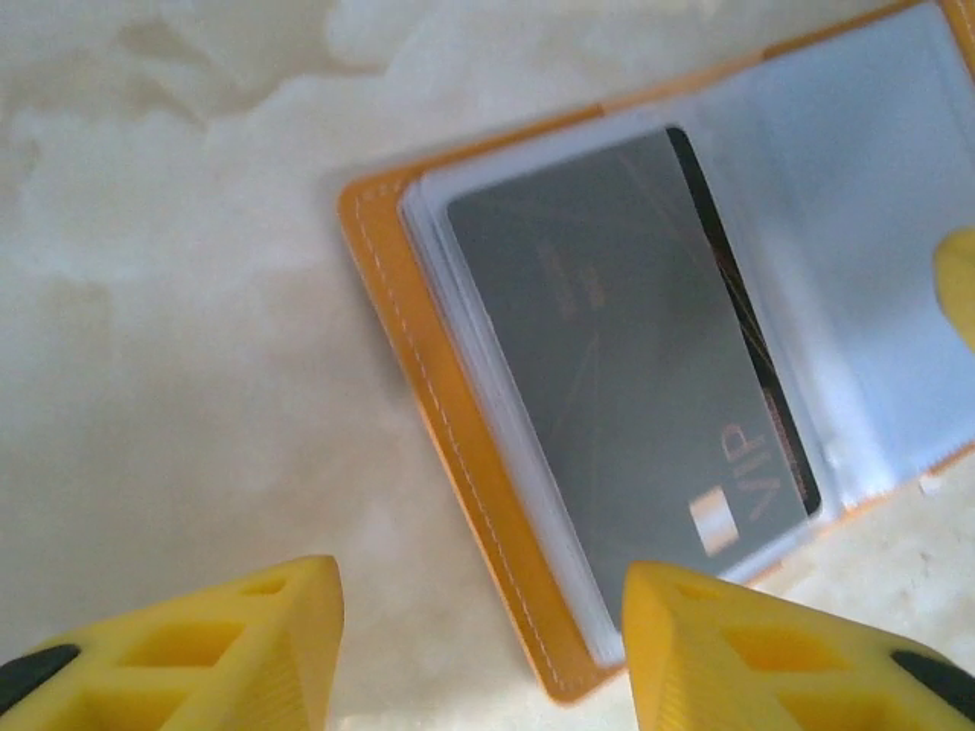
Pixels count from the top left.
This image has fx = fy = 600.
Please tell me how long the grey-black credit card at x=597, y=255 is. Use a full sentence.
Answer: The overall length of the grey-black credit card at x=597, y=255 works out to 8.4 centimetres.
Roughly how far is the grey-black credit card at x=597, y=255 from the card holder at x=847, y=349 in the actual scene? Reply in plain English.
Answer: Straight-line distance, the grey-black credit card at x=597, y=255 to the card holder at x=847, y=349: 6.1 centimetres.
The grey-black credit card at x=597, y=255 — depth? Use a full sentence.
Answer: The grey-black credit card at x=597, y=255 lies at roughly 11.1 centimetres from the camera.
